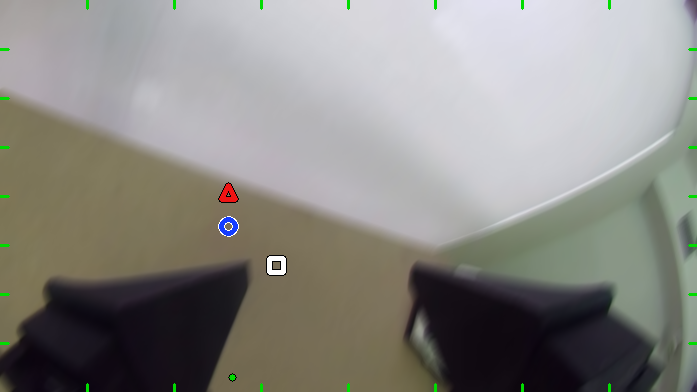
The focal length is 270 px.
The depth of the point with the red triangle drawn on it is 36.4 cm.
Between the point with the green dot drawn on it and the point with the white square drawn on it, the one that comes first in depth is the point with the green dot drawn on it.
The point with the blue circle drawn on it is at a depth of 34.4 cm.
